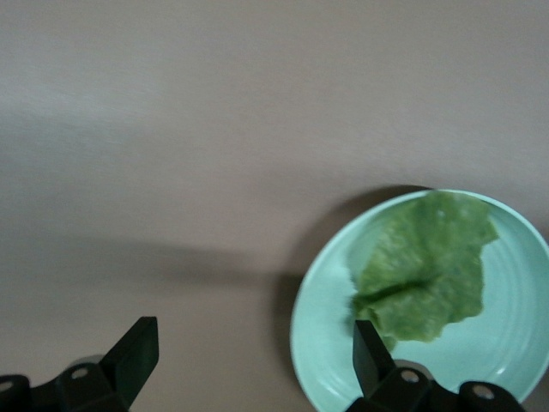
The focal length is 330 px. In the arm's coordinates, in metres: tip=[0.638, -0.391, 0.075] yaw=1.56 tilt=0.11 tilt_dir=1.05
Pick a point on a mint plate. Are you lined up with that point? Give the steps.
Mint plate: at (507, 335)
Going straight down, the gripper lands at: (252, 280)
Error right in the picture ~ 0.194 m
Error up in the picture ~ -0.050 m
Picture right, in the arm's axes = (cos(yaw), sin(yaw)) = (cos(1.56), sin(1.56)) = (0.011, 1.000)
Picture up, in the arm's axes = (-sin(yaw), cos(yaw)) = (-1.000, 0.011)
Move = error right * picture right + error up * picture up = 0.194 * (0.011, 1.000) + (-0.050) * (-1.000, 0.011) = (0.052, 0.193) m
Goal = tip + move = (0.638, -0.391) + (0.052, 0.193) = (0.690, -0.198) m
Distance to move = sqrt(0.052**2 + 0.193**2) = 0.200 m
Lined up (within 0.02 m)? 0.200 >= 0.02, so no
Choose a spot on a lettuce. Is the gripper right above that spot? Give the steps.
Lettuce: at (425, 267)
Going straight down, the gripper lands at: (252, 280)
Error right in the picture ~ 0.119 m
Error up in the picture ~ 0.011 m
Picture right, in the arm's axes = (cos(yaw), sin(yaw)) = (cos(1.56), sin(1.56)) = (0.011, 1.000)
Picture up, in the arm's axes = (-sin(yaw), cos(yaw)) = (-1.000, 0.011)
Move = error right * picture right + error up * picture up = 0.119 * (0.011, 1.000) + 0.011 * (-1.000, 0.011) = (-0.010, 0.119) m
Goal = tip + move = (0.638, -0.391) + (-0.010, 0.119) = (0.628, -0.272) m
Distance to move = sqrt((-0.010)**2 + 0.119**2) = 0.119 m
Lined up (within 0.02 m)? 0.119 >= 0.02, so no
